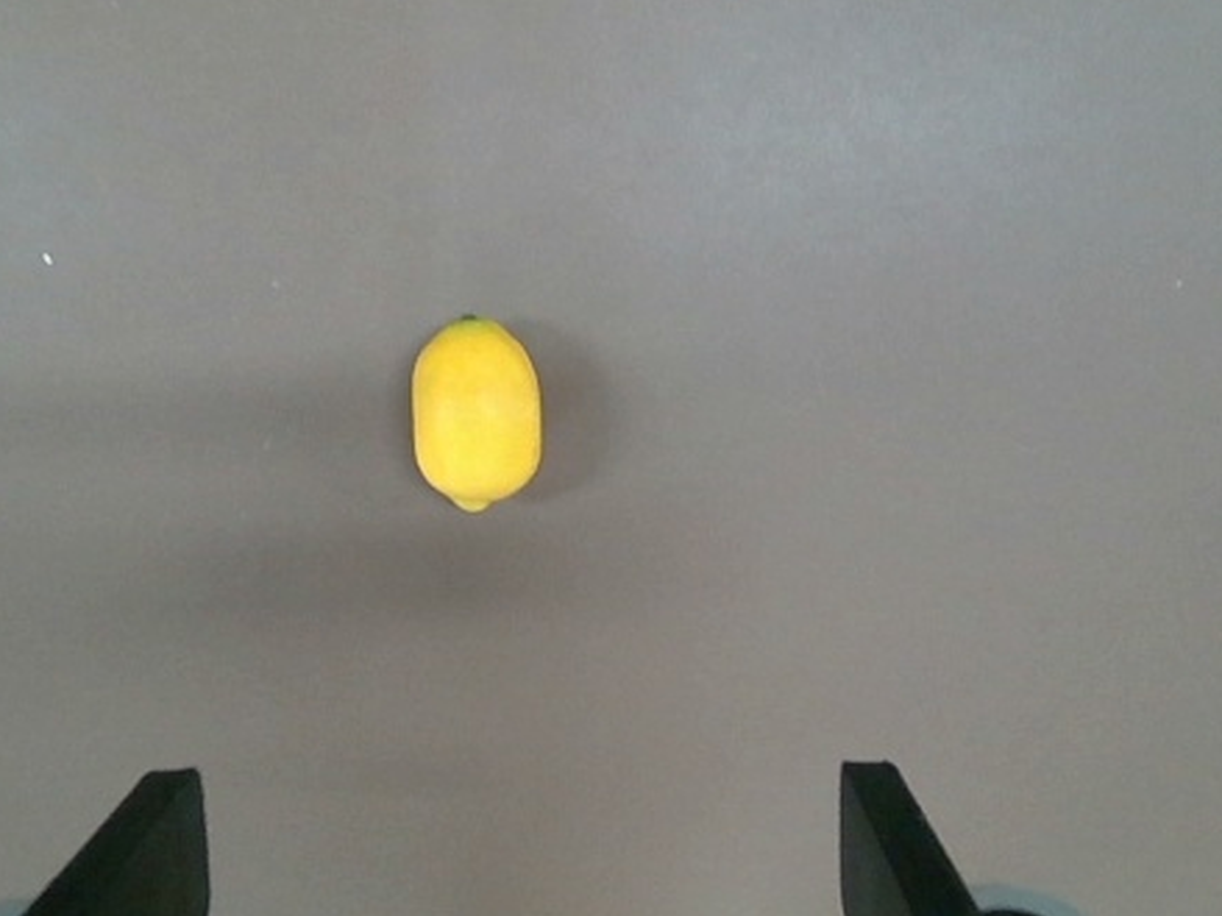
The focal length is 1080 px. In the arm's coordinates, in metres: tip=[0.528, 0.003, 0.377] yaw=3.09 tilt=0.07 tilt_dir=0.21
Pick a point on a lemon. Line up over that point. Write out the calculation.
Lemon: pixel (480, 421)
Where the gripper would land: (616, 408)
Offset right in the image ≈ -0.059 m
Offset up in the image ≈ 0.003 m
Image right, in the arm's axes = (cos(yaw), sin(yaw)) = (cos(3.09), sin(3.09)) = (-0.999, 0.052)
Image up, in the arm's axes = (-sin(yaw), cos(yaw)) = (-0.052, -0.999)
Move = offset right × image right + offset up × image up = -0.059 × (-0.999, 0.052) + 0.003 × (-0.052, -0.999) = (0.059, -0.006) m
Goal = tip + move = (0.528, 0.003) + (0.059, -0.006) = (0.587, -0.003) m
Distance to move = √(0.059² + (-0.006)²) = 0.059 m
Lined up already (within 0.02 m)? 0.059 ≥ 0.02, so no
